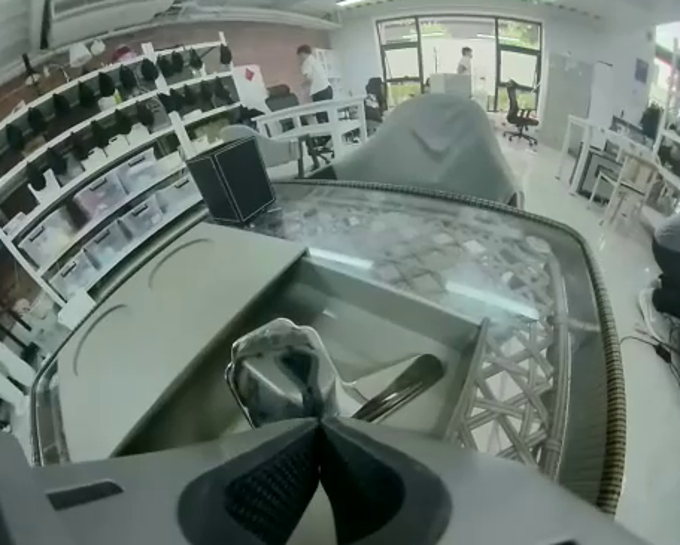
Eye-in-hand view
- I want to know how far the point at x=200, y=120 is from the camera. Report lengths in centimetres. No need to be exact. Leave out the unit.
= 216
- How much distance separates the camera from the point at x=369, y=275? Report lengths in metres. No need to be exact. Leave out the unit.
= 0.23
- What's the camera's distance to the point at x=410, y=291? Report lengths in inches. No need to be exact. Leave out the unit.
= 8
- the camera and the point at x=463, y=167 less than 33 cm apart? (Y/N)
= N
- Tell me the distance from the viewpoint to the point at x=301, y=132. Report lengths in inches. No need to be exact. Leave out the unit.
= 71
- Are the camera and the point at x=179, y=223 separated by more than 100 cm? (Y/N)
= Y
